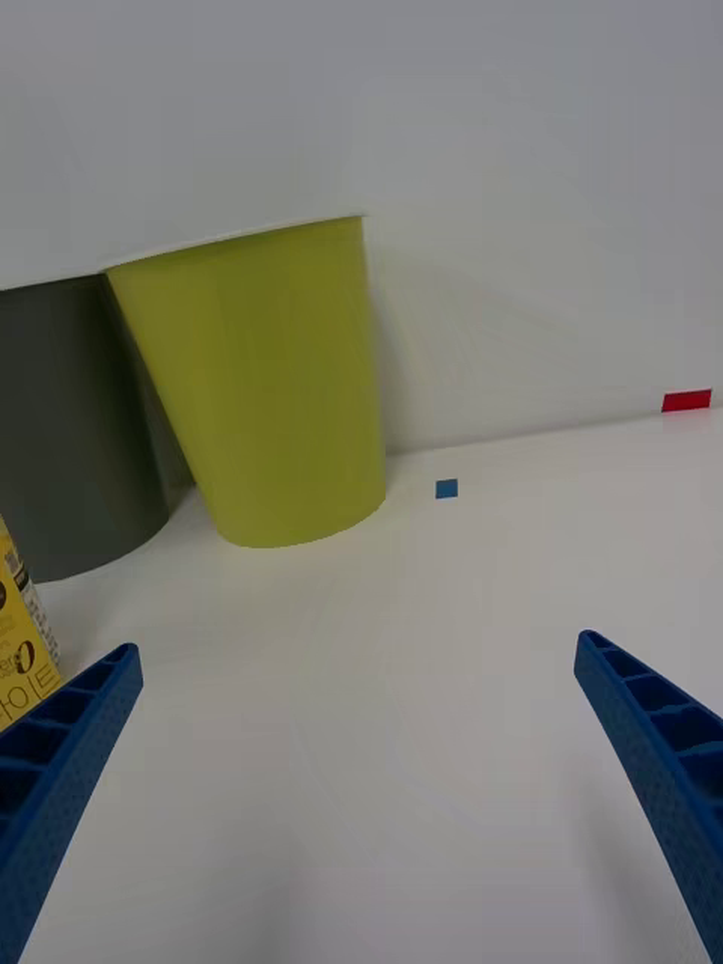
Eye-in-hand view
**Verify: width of the light green bin > 70 millimeters?**
Yes

**Looking at this photo, what's the depth of the yellow bottle?**
323 millimeters

